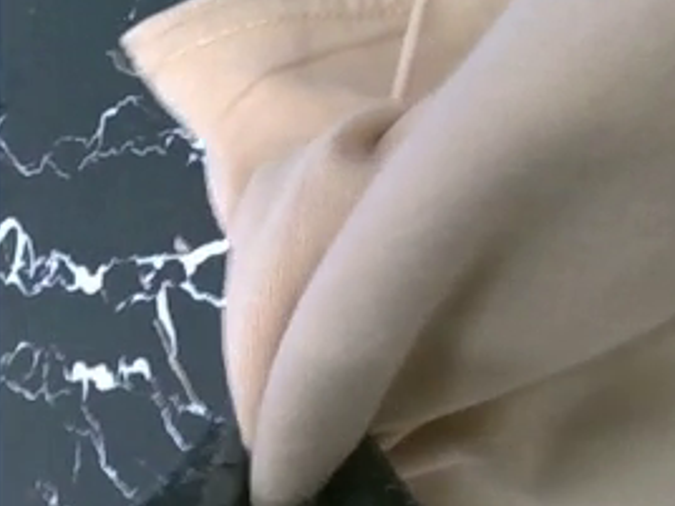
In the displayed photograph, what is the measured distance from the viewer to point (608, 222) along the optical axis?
0.133 metres

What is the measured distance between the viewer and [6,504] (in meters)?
0.391

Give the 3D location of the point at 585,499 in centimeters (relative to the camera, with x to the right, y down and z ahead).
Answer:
(3.9, 3.9, 15.1)

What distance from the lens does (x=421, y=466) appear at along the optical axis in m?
0.154

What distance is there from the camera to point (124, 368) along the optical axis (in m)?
0.318

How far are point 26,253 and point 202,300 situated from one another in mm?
119

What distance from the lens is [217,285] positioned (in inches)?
10.95

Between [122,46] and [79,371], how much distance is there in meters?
0.113

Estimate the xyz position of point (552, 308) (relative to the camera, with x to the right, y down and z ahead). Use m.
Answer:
(0.030, 0.008, 0.138)

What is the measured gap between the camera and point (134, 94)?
1.020 ft

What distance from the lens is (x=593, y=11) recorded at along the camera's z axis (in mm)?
130

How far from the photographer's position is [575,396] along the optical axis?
15.1cm

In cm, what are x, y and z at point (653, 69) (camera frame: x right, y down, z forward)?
(3.9, -2.3, 12.6)

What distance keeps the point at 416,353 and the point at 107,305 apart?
0.203 meters

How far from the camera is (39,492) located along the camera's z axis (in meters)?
0.368
